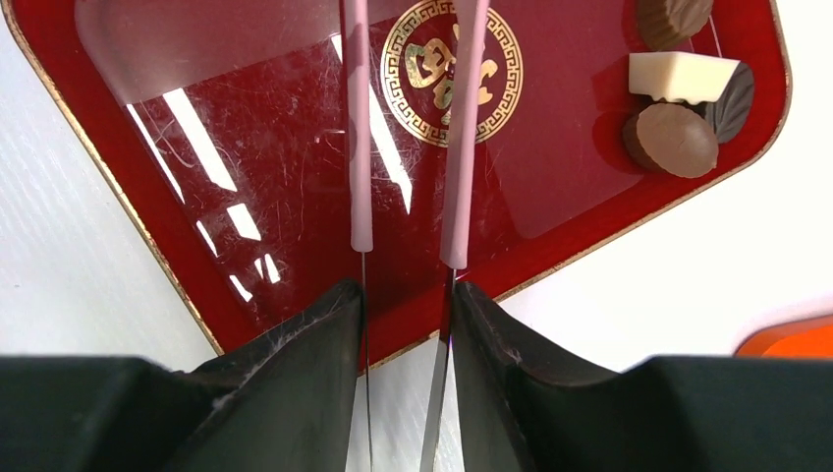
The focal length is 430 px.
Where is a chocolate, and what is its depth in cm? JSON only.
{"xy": [669, 137], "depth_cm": 16.1}
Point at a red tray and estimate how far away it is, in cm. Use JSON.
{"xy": [241, 147], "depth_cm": 15.0}
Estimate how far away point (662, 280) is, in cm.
19.3
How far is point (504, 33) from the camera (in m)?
0.16
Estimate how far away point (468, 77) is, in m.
0.14
